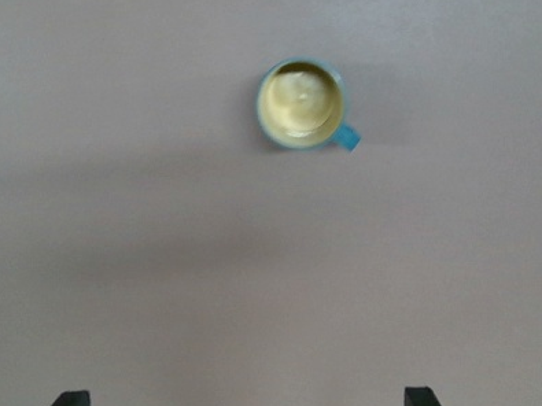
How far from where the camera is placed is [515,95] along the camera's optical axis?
0.56 metres

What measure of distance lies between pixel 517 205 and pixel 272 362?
1.119 feet

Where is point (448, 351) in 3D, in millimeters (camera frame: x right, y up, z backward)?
(214, -180, -634)

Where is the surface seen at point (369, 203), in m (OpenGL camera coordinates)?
(0.111, -0.001, -0.594)

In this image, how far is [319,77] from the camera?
0.56m

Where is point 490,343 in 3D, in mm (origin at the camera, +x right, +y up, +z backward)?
(264, -169, -628)

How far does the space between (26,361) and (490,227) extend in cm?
58.2

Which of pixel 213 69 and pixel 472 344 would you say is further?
pixel 472 344

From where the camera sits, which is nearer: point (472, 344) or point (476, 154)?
point (476, 154)

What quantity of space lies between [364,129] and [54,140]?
342mm

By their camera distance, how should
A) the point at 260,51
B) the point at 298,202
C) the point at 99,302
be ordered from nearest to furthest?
the point at 260,51, the point at 298,202, the point at 99,302

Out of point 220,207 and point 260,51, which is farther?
point 220,207

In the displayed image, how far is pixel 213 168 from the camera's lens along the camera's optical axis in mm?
592

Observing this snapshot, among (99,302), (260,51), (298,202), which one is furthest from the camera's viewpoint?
(99,302)

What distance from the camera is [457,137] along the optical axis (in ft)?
1.87

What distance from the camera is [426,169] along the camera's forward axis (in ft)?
1.91

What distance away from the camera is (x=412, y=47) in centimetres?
55.1

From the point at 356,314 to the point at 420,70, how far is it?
0.29 meters

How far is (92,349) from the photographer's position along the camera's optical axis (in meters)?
0.66

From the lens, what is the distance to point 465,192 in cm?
58.6

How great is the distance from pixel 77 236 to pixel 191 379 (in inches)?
8.77

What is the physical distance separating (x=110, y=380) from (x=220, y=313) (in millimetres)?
169

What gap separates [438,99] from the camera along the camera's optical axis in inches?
22.14
